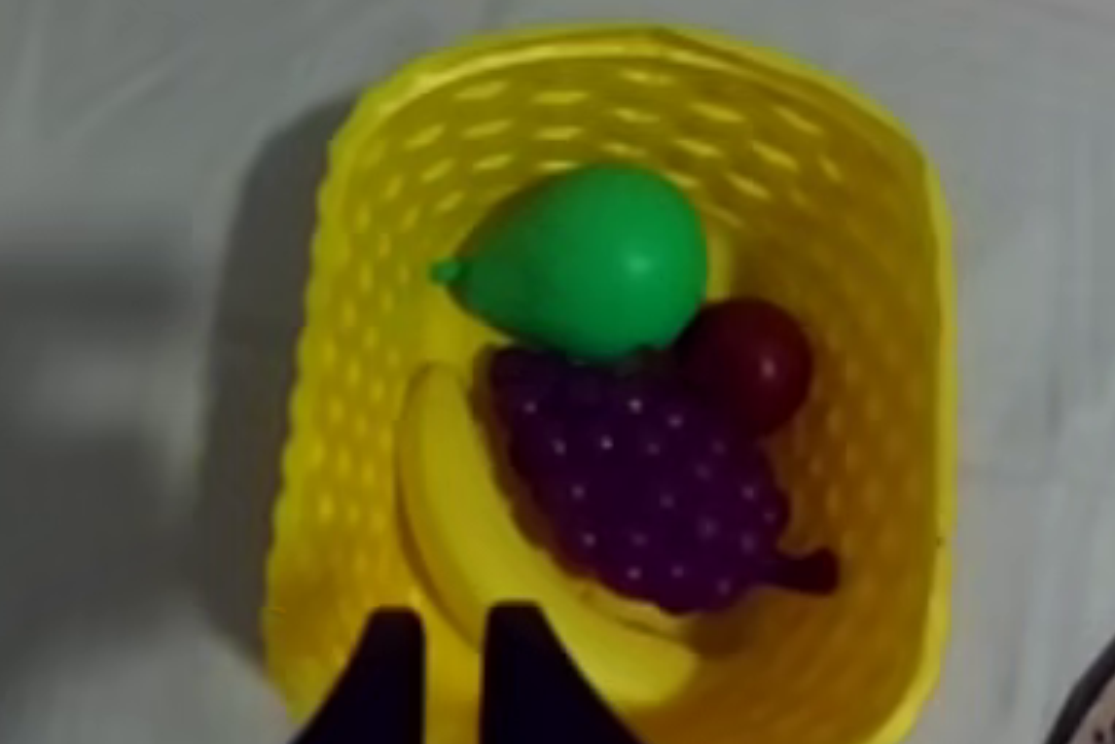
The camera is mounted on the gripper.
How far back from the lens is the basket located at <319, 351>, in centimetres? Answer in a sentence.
The distance between the lens and the basket located at <319, 351> is 32.5 centimetres.
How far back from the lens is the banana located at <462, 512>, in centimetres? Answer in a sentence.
The distance between the lens and the banana located at <462, 512> is 38.0 centimetres.
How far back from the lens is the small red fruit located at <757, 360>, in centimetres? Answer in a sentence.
The distance between the lens and the small red fruit located at <757, 360> is 37.3 centimetres.
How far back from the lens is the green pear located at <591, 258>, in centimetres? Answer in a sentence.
The distance between the lens and the green pear located at <591, 258> is 37.7 centimetres.
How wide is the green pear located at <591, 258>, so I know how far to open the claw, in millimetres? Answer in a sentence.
To fit around the green pear located at <591, 258>, the fingers should spread 77 millimetres.
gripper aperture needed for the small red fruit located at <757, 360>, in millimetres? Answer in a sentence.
The breadth of the small red fruit located at <757, 360> is about 48 millimetres.
